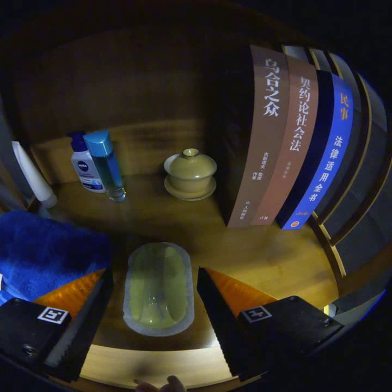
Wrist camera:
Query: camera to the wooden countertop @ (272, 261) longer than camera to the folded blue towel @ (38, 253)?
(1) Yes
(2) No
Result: (1) Yes
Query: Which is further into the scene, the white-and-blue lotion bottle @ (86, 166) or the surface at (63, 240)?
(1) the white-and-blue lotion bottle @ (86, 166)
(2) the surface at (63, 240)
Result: (1) the white-and-blue lotion bottle @ (86, 166)
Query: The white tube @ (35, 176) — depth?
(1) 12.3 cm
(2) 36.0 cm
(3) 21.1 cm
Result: (3) 21.1 cm
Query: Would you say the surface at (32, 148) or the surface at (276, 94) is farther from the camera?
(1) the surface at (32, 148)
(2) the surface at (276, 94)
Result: (1) the surface at (32, 148)
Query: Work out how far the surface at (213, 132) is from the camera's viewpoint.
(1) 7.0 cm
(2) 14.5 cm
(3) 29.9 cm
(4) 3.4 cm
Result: (3) 29.9 cm
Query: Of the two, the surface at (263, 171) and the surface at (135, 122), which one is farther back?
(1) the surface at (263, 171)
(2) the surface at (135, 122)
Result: (2) the surface at (135, 122)
